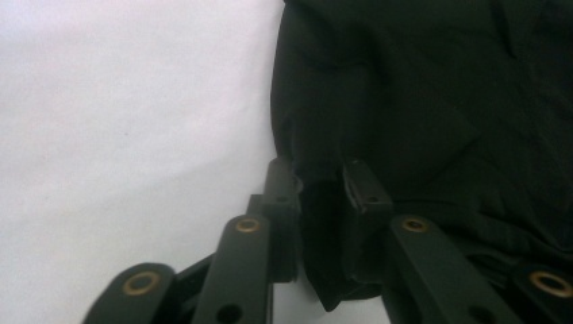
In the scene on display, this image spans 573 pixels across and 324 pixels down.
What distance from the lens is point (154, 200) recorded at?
10.0 cm

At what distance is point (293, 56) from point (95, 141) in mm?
83

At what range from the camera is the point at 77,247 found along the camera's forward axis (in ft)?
0.294

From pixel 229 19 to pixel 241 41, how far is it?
1.2 cm

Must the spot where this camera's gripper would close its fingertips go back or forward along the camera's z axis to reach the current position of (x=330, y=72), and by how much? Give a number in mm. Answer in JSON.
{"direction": "forward", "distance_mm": 29}

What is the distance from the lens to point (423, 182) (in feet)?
0.501

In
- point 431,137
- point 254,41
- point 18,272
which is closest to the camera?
point 18,272

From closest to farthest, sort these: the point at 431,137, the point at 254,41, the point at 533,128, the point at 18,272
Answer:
the point at 18,272 < the point at 254,41 < the point at 431,137 < the point at 533,128

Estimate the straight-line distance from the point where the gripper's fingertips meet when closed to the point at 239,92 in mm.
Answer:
47

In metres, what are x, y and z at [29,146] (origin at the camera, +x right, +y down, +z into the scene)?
(-0.084, -0.005, 0.094)

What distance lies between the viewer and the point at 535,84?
7.78 inches

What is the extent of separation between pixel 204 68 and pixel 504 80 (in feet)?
0.629

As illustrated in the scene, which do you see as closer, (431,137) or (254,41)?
(254,41)

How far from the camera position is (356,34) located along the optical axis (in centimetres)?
15.3

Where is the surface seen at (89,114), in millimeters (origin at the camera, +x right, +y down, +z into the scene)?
(-69, -17, 102)

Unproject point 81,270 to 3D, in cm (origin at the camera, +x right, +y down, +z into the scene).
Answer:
(-6.2, 3.3, 8.8)

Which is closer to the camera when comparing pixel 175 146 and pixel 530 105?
pixel 175 146

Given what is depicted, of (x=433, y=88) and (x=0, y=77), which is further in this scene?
(x=433, y=88)

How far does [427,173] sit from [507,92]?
93 mm

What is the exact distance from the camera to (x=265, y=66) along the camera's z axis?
0.129 meters

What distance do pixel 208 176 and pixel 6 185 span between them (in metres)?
0.060

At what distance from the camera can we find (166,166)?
0.342 ft

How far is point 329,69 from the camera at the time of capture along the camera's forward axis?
0.467 feet

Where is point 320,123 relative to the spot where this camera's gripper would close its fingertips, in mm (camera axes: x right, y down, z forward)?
(5, -24, 12)

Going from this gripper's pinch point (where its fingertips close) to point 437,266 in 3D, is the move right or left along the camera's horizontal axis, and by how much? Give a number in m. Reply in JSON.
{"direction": "right", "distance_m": 0.019}

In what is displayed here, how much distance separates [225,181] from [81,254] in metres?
0.049

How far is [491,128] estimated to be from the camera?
0.591ft
